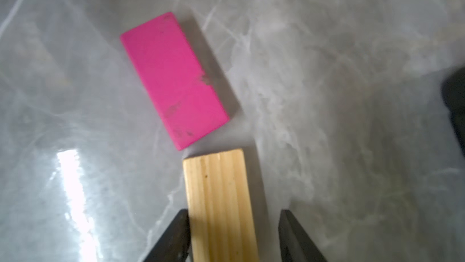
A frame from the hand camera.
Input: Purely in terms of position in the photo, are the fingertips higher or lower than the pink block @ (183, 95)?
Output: Lower.
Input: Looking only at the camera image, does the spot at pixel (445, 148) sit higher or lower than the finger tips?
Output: Higher.
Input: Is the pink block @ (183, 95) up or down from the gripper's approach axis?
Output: up
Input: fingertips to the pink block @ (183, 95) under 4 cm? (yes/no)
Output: No.
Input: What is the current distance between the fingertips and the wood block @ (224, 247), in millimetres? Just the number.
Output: 12
